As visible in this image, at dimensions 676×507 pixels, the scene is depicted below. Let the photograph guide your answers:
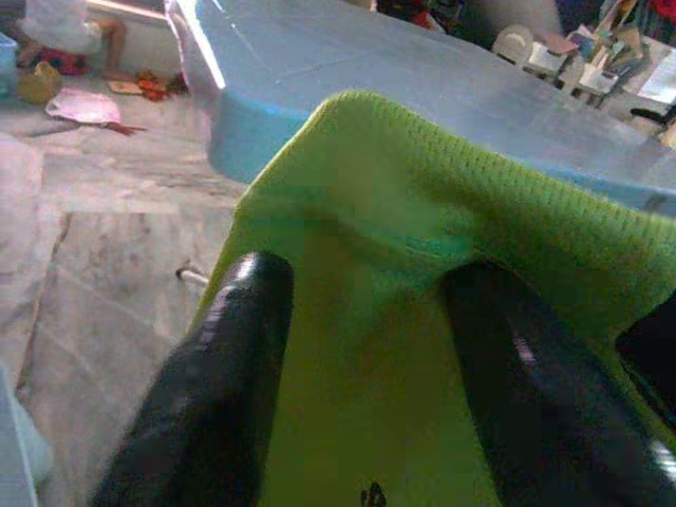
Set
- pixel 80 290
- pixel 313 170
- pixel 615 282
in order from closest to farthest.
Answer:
1. pixel 615 282
2. pixel 313 170
3. pixel 80 290

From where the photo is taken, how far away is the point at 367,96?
0.087 meters

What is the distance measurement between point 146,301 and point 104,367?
0.655 ft

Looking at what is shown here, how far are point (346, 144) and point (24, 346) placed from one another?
3.400 feet

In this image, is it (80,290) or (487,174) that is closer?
(487,174)

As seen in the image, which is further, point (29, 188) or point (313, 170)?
point (29, 188)

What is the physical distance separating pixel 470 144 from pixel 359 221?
0.030 meters

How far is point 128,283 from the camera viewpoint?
3.524 feet

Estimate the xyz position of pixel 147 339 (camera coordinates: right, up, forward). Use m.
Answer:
(-0.442, -0.198, 0.967)

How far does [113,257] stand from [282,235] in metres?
1.182

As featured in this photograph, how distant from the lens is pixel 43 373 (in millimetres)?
840

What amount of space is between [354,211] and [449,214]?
22 mm

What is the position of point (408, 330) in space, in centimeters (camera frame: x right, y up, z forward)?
(1.6, -1.9, 10.4)

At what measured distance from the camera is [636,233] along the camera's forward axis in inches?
2.73

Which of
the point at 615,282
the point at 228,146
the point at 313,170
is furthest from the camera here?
the point at 228,146

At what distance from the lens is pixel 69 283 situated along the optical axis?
1.019 metres

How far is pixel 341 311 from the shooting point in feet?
0.355

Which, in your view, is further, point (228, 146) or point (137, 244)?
point (137, 244)

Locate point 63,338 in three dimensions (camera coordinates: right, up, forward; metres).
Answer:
(-0.594, -0.184, 0.907)

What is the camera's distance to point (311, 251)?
0.107 m

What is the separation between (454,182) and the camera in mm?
82

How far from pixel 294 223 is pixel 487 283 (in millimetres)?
48

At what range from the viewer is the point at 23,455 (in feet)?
1.570
